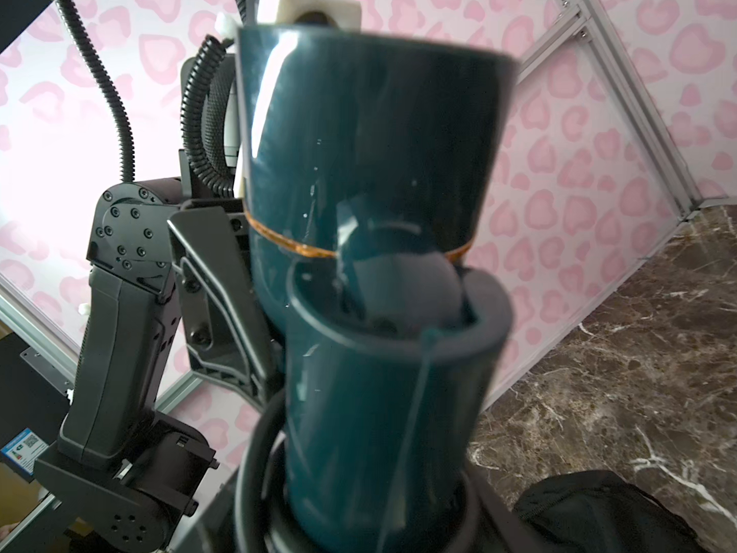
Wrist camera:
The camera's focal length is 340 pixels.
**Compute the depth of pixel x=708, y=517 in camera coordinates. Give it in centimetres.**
Approx. 34.4 cm

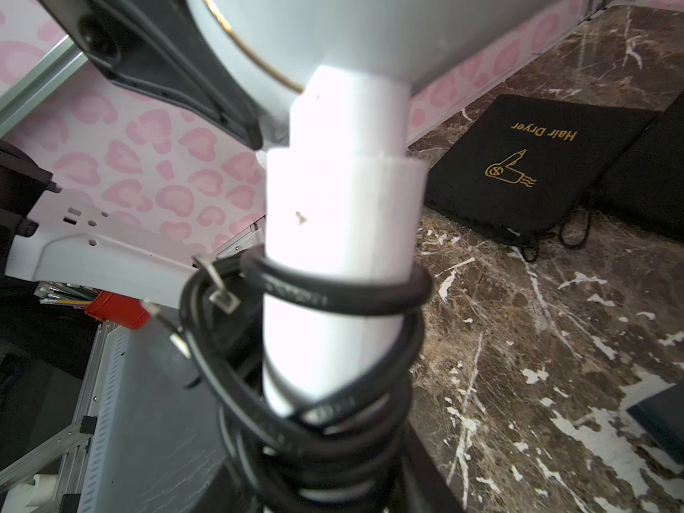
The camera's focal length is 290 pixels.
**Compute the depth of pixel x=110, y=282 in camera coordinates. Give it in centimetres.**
Approx. 24.3 cm

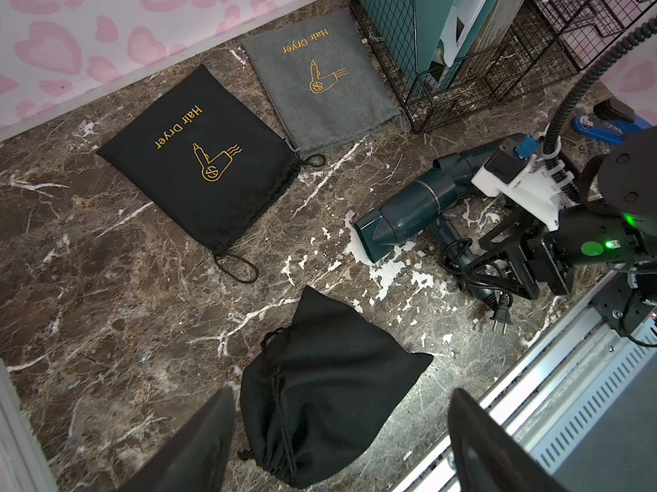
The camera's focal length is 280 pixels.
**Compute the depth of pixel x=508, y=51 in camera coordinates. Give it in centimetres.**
Approx. 55.2 cm

